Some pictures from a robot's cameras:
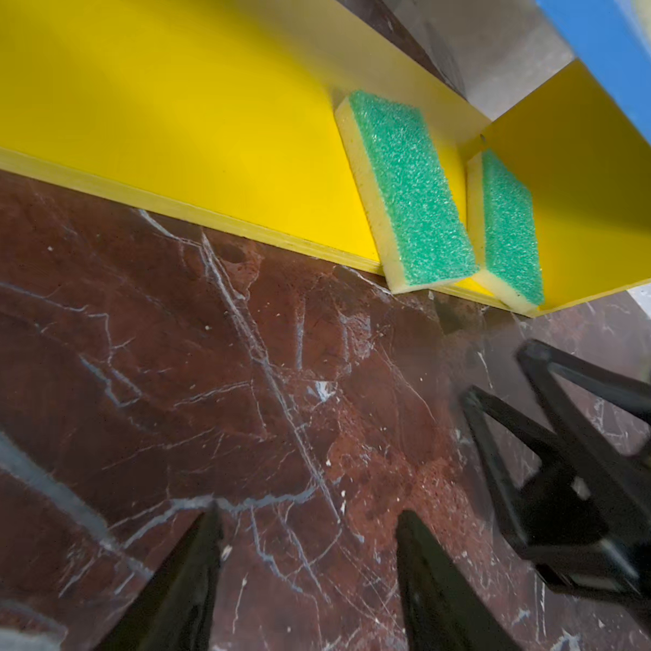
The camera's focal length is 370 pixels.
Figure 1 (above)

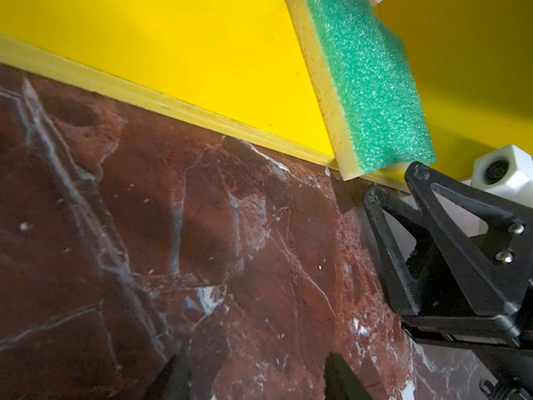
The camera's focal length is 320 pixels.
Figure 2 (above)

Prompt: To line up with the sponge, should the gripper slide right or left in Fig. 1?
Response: Right

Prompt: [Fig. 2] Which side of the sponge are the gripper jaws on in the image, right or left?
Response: Left

